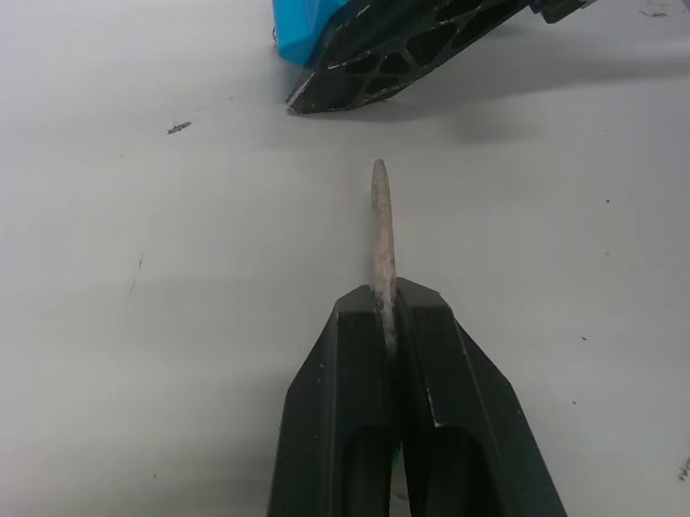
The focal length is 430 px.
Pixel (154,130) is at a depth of 133 mm.
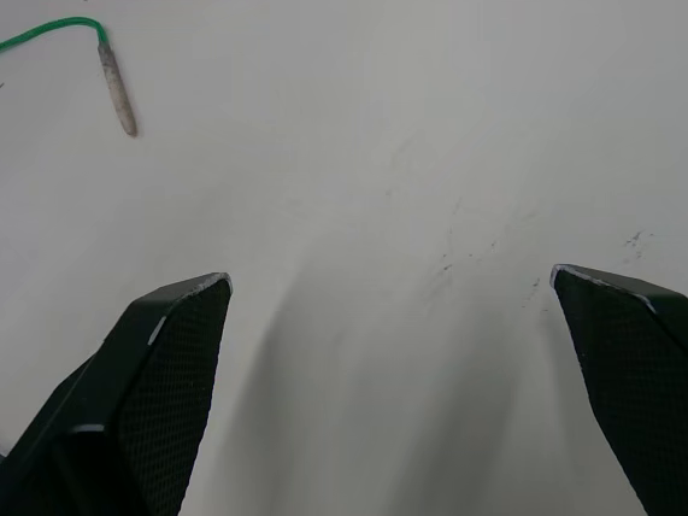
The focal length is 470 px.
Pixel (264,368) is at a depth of 132 mm.
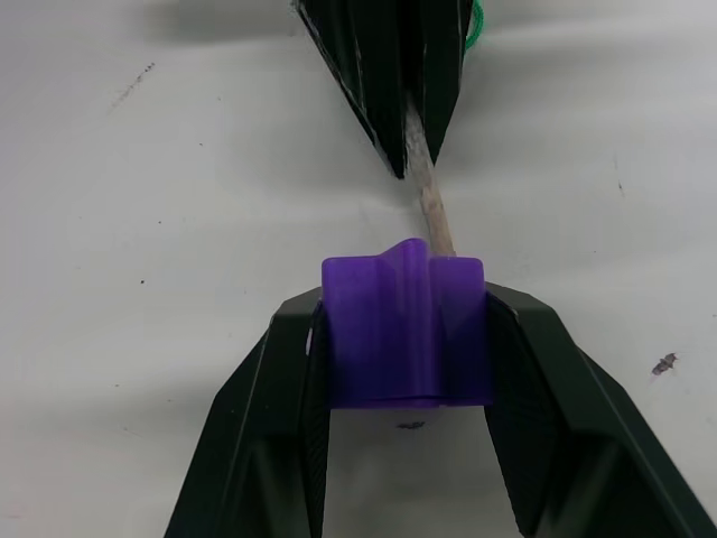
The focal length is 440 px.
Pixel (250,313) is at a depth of 102 mm.
